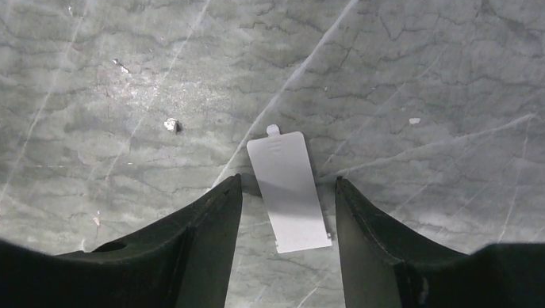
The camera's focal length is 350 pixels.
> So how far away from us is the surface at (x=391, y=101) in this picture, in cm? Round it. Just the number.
13
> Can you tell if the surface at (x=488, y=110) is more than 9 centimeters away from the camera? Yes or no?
Yes.
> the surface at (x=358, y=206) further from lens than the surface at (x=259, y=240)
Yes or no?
No.
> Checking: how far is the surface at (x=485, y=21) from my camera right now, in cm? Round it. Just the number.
11
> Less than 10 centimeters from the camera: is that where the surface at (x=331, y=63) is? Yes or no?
No.
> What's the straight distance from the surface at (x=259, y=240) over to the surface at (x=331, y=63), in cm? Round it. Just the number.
9
